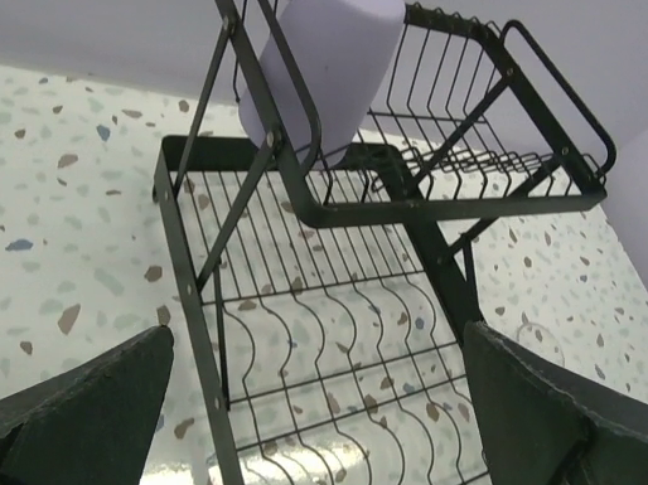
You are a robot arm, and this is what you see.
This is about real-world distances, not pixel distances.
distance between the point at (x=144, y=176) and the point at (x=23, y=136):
0.114 m
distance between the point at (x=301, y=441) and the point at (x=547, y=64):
0.381 m
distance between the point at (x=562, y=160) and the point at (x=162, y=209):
0.361 m
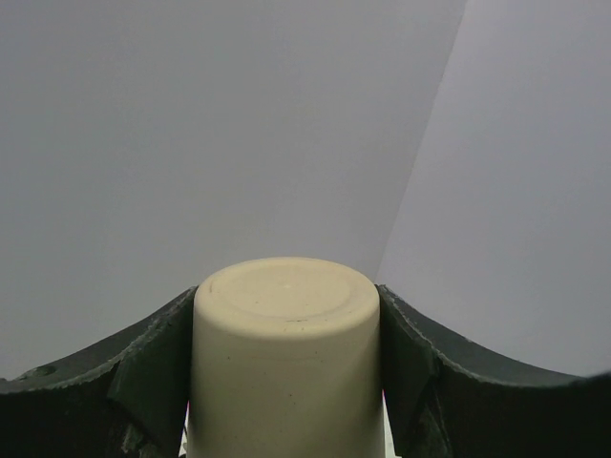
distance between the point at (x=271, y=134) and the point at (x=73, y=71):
0.221 m
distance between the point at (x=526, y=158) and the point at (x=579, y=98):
0.109 m
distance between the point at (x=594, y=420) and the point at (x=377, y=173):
0.656 m
